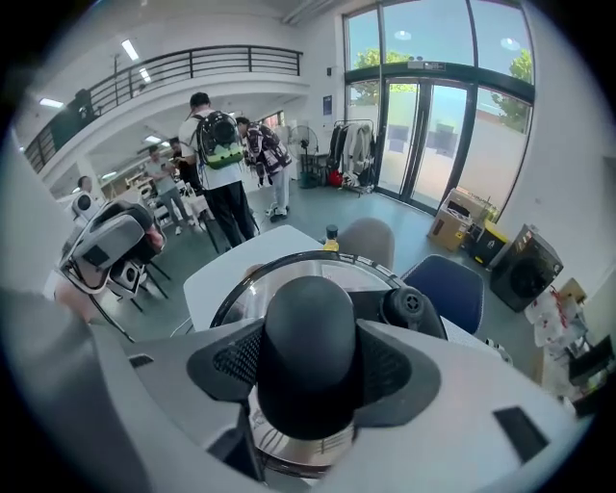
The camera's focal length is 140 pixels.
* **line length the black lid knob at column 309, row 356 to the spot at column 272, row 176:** 2.31 m
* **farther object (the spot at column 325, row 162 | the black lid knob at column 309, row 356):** The spot at column 325, row 162
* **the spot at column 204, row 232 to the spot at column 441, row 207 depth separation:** 0.63 m
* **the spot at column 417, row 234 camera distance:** 2.12 m
